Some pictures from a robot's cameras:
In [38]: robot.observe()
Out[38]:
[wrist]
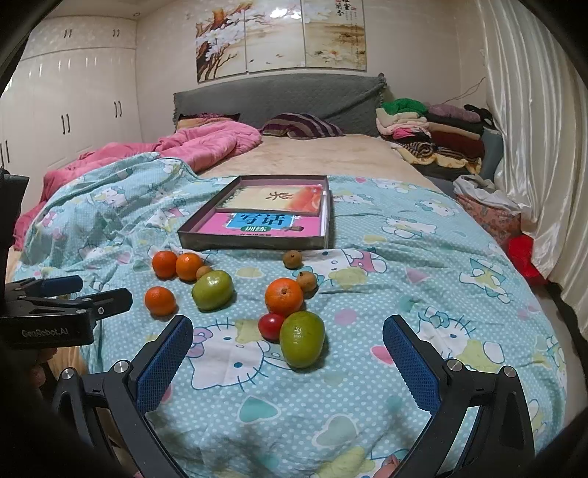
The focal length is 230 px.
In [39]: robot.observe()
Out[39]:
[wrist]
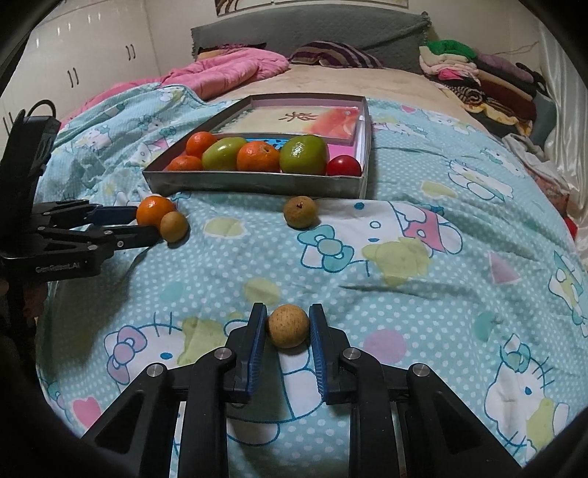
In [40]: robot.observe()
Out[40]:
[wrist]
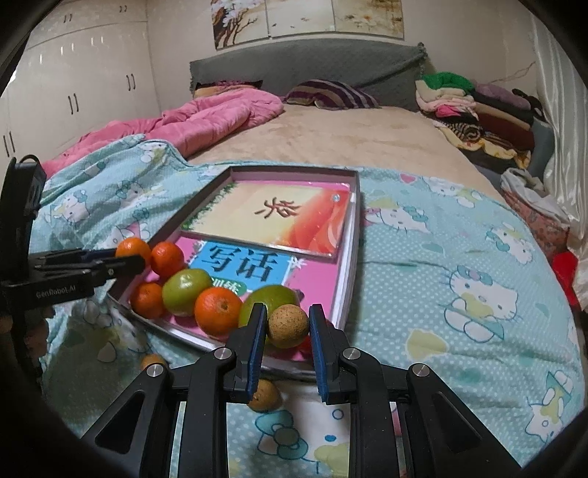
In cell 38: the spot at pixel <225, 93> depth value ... 1.80 m
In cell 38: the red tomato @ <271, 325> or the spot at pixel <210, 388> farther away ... The red tomato @ <271, 325>
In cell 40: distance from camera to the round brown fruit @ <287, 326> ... 0.10 m
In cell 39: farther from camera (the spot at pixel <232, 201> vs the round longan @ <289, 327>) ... The spot at pixel <232, 201>
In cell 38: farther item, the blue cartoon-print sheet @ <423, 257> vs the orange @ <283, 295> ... The blue cartoon-print sheet
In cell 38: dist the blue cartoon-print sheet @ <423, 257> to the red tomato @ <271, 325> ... 0.22 m
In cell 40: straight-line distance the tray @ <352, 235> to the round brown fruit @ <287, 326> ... 0.16 m
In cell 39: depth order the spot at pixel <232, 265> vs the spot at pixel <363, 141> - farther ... The spot at pixel <363, 141>
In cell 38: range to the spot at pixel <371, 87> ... 1.58 m
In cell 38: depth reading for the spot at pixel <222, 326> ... 0.22 m
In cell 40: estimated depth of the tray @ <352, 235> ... 0.24 m
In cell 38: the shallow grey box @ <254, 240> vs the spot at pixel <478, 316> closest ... The spot at pixel <478, 316>
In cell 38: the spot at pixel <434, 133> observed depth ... 1.27 m
